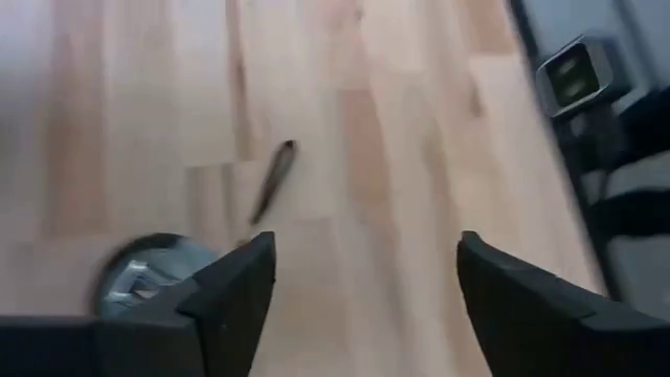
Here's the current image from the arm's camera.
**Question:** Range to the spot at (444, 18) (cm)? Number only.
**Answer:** 28

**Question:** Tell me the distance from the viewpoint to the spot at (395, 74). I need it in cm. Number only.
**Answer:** 26

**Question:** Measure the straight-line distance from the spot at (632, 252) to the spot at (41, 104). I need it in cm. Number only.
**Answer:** 43

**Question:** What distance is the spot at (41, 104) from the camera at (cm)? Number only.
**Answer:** 20

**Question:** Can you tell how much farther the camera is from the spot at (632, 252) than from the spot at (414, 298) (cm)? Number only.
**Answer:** 4

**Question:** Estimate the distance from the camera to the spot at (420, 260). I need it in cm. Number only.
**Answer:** 23

